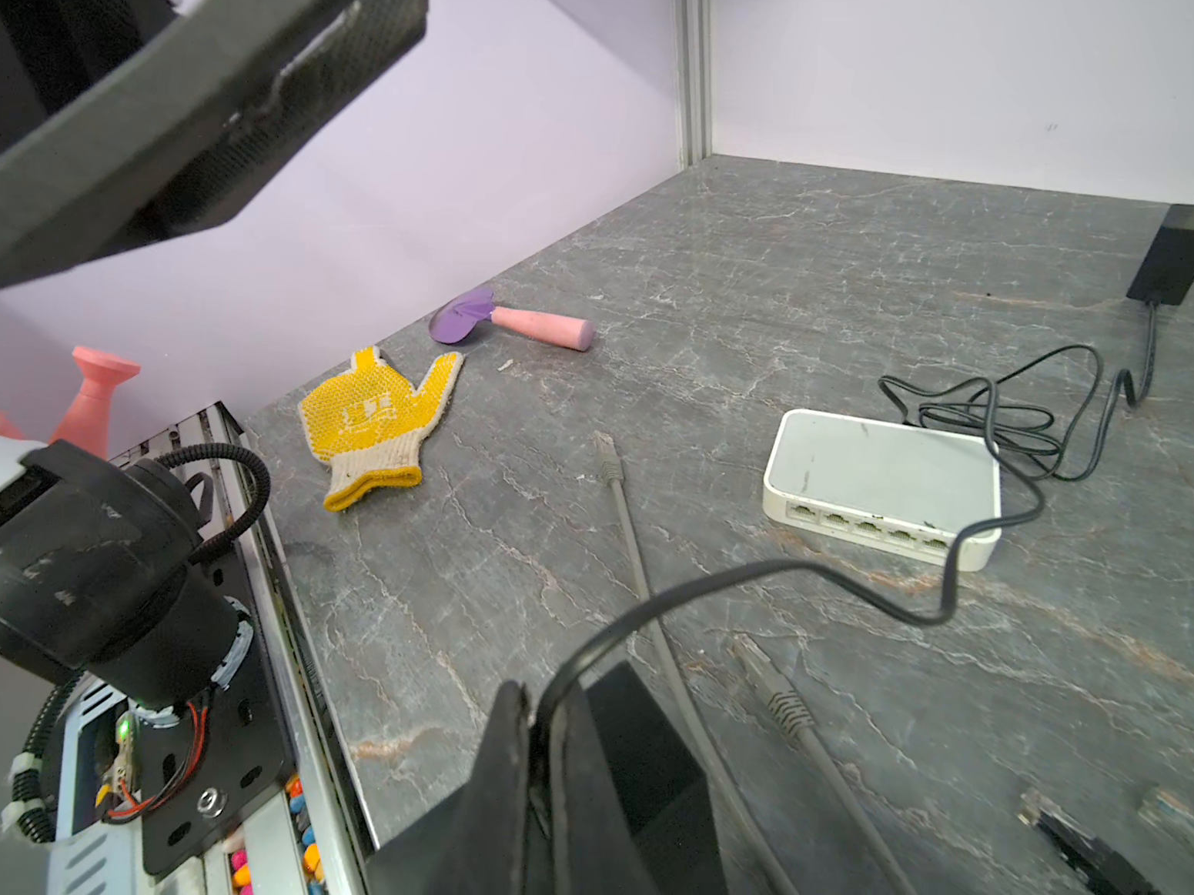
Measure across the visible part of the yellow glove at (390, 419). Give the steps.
True span ≈ 12.3 cm
Opposite edges: (308, 441), (444, 405)
Apparent span = √((444 - 308)² + (441 - 405)²) = 141 px
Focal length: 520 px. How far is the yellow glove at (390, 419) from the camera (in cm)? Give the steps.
Depth = focal length × true span / apparent span = 520 × 12.3 / 141 = 45.4 cm
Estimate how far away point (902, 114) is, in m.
0.561
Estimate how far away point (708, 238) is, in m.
0.567
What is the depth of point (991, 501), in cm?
25.3
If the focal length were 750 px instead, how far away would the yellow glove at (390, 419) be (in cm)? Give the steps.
Depth = focal length × true span / apparent span = 750 × 12.3 / 141 = 65.4 cm
